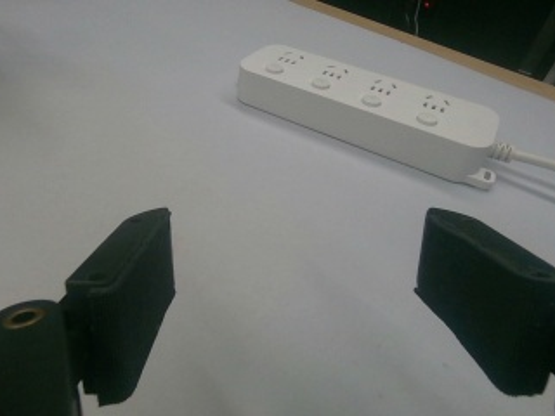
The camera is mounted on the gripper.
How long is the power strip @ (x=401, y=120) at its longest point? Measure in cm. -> 19.3 cm.
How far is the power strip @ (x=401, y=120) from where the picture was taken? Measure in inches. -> 10.3 in.
